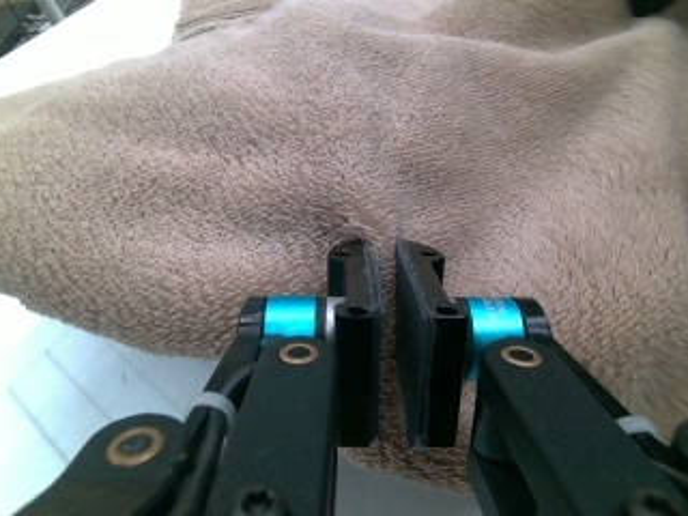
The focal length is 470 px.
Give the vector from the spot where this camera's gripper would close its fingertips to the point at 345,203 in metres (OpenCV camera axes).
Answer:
(-0.007, -0.021, 0.000)

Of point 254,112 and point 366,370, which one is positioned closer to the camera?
point 366,370

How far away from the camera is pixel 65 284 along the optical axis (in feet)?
0.323

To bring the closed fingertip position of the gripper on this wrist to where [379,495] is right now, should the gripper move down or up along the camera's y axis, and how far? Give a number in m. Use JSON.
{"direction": "down", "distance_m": 0.070}

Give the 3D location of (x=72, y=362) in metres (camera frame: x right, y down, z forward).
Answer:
(-0.119, 0.045, 0.200)

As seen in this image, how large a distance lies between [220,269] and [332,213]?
0.098ft

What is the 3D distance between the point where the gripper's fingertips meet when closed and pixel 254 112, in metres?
0.057

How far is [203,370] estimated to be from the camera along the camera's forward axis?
0.189 metres

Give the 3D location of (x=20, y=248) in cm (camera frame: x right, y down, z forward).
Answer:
(-7.1, -0.2, 10.0)

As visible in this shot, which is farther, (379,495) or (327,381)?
(379,495)

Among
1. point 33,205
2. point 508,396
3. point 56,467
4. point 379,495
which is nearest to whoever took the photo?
point 508,396

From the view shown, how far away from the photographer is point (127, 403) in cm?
18.5

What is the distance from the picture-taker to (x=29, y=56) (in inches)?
15.14

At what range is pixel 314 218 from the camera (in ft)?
0.371

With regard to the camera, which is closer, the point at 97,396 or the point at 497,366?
the point at 497,366

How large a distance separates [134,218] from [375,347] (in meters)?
0.066

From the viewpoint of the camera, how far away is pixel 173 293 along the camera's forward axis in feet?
0.319

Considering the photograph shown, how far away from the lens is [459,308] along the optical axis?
0.080 meters

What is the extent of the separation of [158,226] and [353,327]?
0.056 m

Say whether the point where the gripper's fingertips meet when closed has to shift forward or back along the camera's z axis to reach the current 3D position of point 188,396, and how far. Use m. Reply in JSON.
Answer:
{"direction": "forward", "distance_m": 0.069}

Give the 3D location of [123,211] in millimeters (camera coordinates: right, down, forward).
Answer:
(-52, -11, 108)

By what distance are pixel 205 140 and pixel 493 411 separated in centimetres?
9.6

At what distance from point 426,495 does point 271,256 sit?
0.316 ft

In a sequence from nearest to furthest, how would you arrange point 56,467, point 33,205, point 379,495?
point 33,205, point 379,495, point 56,467

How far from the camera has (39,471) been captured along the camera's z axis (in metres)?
0.174

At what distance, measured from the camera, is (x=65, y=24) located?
0.411m

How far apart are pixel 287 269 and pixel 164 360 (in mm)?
116
